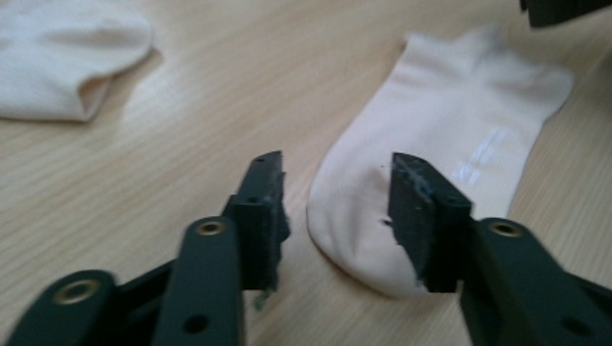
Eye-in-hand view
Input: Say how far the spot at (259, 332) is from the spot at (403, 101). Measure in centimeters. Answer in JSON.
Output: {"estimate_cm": 13.2}
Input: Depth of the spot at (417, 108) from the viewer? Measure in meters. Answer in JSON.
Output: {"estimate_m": 0.165}
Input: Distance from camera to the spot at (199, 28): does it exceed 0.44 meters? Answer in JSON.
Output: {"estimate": false}
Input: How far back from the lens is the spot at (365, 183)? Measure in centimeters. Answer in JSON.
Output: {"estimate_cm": 13.6}
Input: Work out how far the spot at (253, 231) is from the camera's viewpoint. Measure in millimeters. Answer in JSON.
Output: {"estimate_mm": 73}
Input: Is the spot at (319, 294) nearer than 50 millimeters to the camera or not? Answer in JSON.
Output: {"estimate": false}
